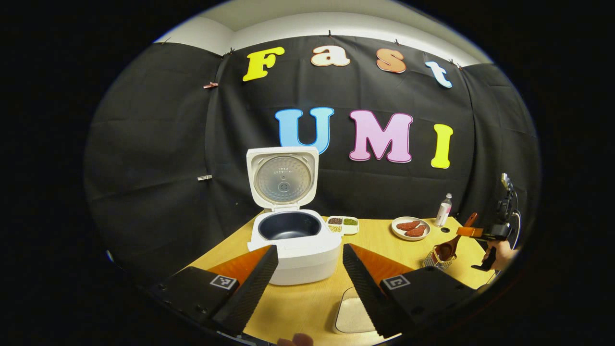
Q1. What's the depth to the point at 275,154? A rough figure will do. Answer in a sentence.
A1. Measured from the camera, the point at 275,154 is 0.47 metres away.

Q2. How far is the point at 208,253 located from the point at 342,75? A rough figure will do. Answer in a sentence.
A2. The actual distance between the point at 208,253 and the point at 342,75 is close to 1.12 metres.

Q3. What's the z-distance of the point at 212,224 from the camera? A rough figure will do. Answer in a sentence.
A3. Seen from the camera, the point at 212,224 lies at a depth of 0.89 metres.

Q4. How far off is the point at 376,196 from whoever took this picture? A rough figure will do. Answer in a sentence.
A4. The point at 376,196 appears at a camera distance of 0.78 metres.

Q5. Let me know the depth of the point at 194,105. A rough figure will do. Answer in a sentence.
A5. From where the picture was taken, the point at 194,105 is about 0.69 metres away.

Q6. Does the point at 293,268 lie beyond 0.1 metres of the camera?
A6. Yes

